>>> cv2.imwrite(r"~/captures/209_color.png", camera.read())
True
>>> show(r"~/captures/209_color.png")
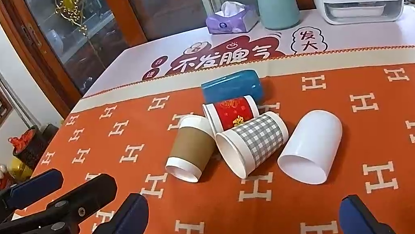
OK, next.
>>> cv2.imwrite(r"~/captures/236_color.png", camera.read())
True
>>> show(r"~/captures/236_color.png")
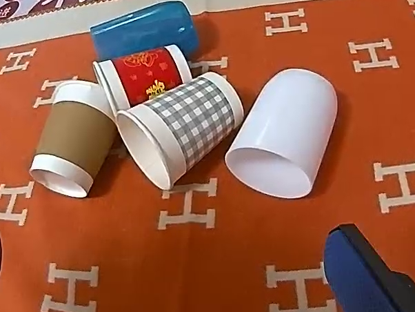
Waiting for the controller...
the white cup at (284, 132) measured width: 2.6 inches
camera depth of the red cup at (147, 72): 14.7 inches
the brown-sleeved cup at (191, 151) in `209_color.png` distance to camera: 13.9 inches
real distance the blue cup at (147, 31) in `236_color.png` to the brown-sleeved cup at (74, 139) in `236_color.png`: 5.6 inches
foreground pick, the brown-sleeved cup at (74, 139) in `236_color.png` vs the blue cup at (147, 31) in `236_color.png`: the brown-sleeved cup
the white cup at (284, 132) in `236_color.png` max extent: 4.1 inches
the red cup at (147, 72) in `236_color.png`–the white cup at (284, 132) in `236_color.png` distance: 5.5 inches
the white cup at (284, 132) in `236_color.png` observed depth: 11.4 inches
